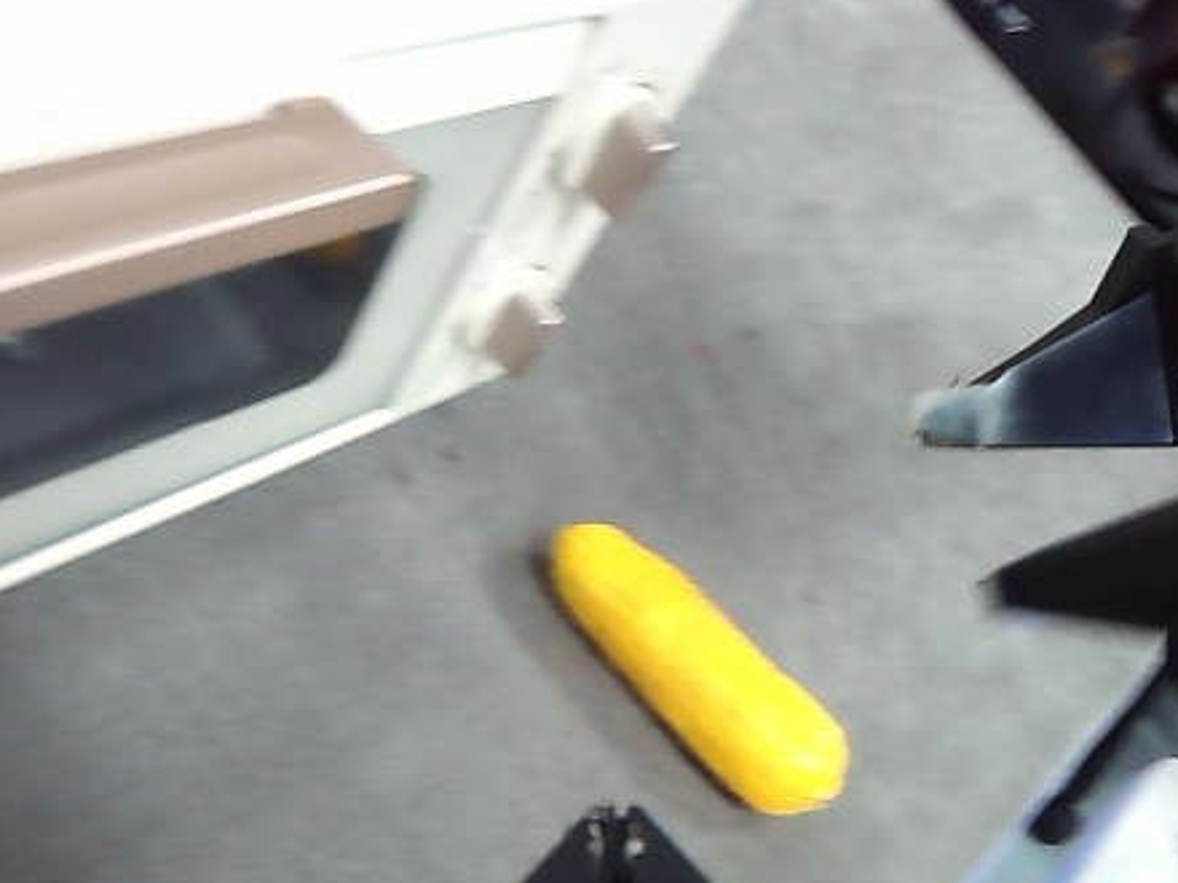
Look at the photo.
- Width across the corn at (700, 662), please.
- 4.5 centimeters
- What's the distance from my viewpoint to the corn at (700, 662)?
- 42.9 centimeters
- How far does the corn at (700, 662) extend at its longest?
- 13.9 centimeters
